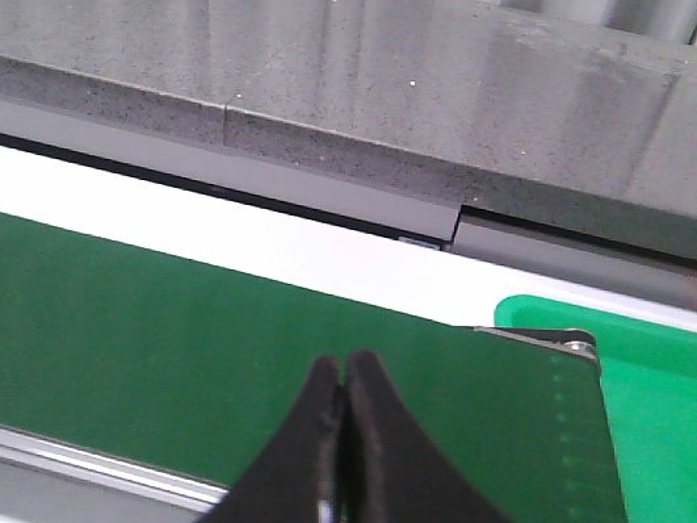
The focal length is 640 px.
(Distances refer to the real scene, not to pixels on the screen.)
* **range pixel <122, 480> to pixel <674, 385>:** 16in
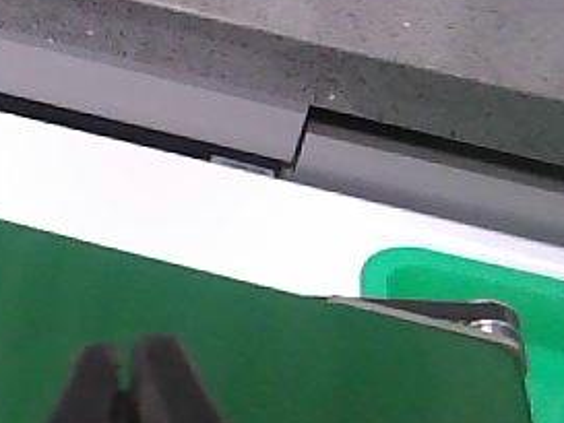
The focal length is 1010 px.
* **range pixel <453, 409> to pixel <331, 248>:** 8in
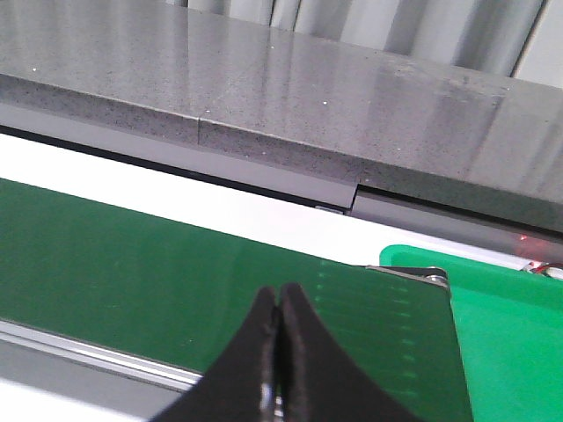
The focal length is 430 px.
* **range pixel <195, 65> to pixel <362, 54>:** 18in
